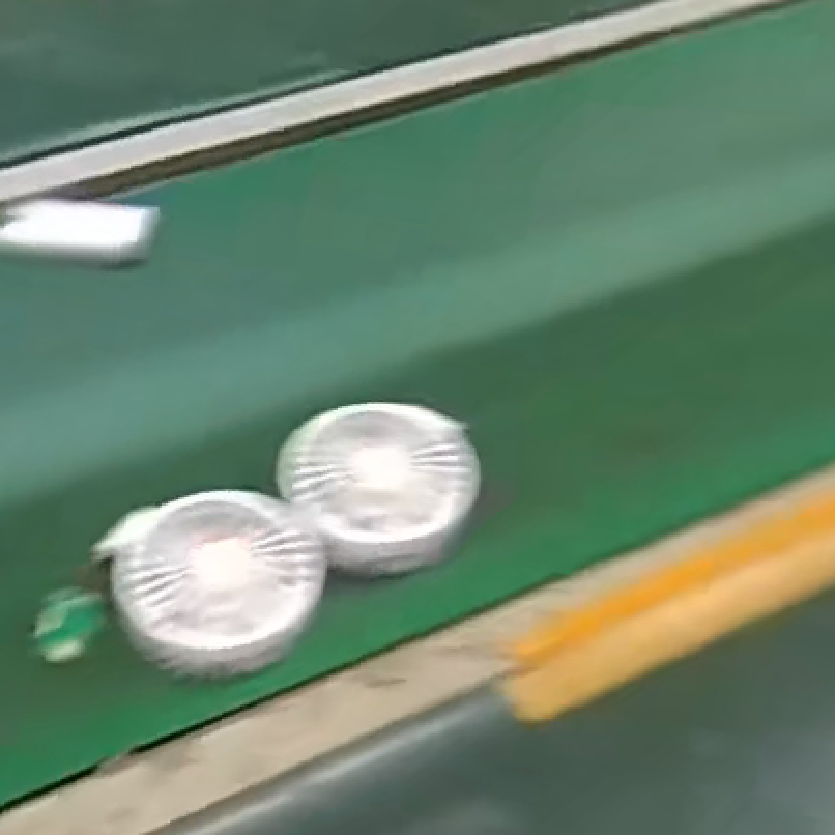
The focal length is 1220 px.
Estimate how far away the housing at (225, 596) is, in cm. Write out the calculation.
Opposite edges: (98, 561), (327, 561)
Actual size ~ 11.1 cm
Size in pixels = 327 - 98 = 229 px
Distance = focal length * actual size / size in pixels = 1220 * 11.1 / 229 = 59.1 cm
